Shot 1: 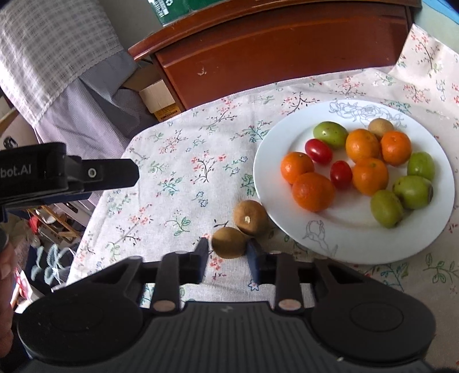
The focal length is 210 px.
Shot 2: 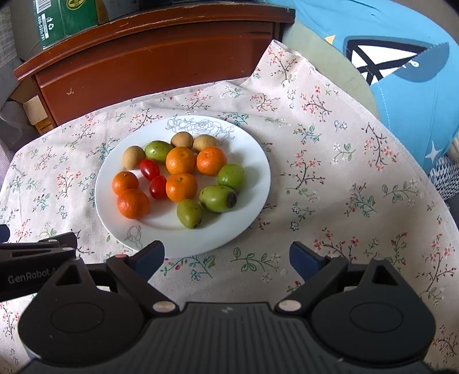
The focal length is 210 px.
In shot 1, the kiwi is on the right.
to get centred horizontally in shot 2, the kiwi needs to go right.
